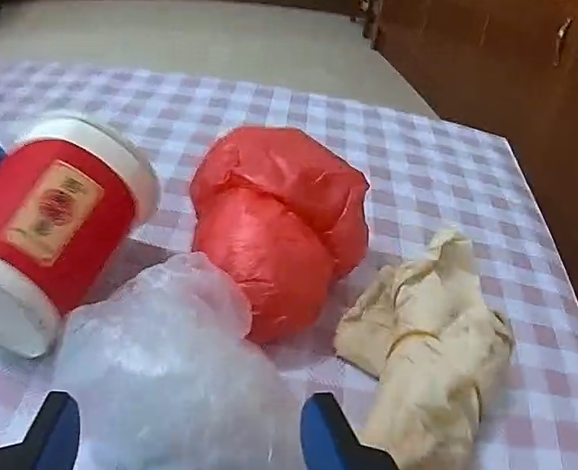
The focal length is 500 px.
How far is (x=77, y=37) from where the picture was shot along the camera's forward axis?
1717 mm

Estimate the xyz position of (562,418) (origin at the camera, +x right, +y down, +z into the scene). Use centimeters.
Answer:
(12.8, 7.7, 19.1)

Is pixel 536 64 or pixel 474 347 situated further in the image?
pixel 536 64

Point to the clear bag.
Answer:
(183, 365)

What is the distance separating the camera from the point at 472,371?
15.1cm

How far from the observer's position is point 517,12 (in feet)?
3.75

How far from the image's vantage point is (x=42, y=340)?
154 mm

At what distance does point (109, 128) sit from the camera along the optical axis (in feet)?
0.61

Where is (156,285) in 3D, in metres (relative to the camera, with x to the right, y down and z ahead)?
(-0.037, 0.014, 0.136)

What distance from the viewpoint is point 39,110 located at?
0.32m

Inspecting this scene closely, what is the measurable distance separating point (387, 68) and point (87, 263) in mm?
1930

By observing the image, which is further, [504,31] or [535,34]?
[504,31]

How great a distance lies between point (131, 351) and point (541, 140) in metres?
1.22

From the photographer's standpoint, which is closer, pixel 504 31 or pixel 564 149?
pixel 564 149

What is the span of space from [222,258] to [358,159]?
0.17m

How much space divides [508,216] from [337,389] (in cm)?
19.1

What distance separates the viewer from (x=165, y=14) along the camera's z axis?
2.07m

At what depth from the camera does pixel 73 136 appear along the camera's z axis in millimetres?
178
